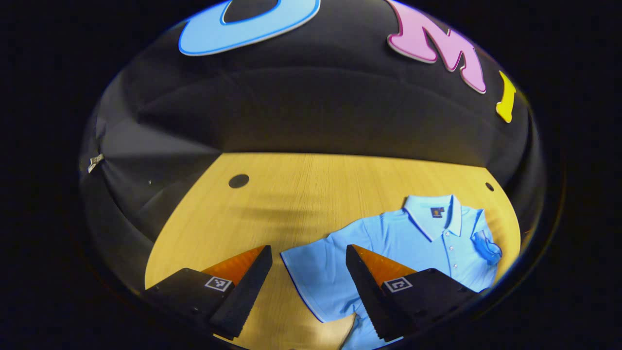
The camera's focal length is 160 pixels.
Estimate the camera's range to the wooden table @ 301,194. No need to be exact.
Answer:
around 32 cm
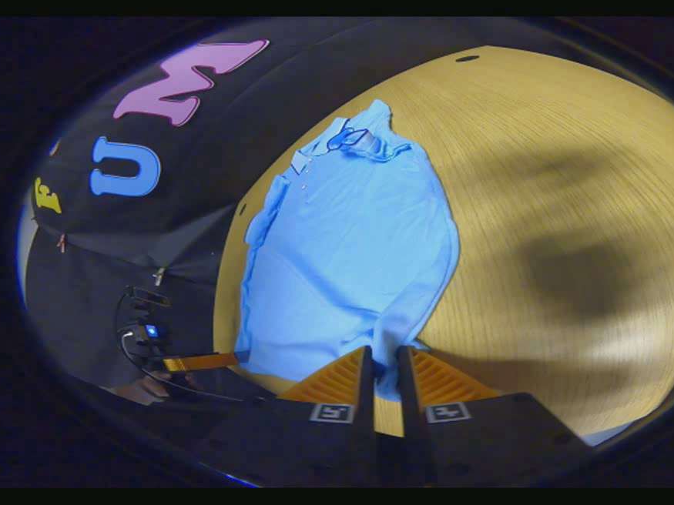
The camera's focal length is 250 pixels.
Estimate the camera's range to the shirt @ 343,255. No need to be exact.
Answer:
around 26 cm
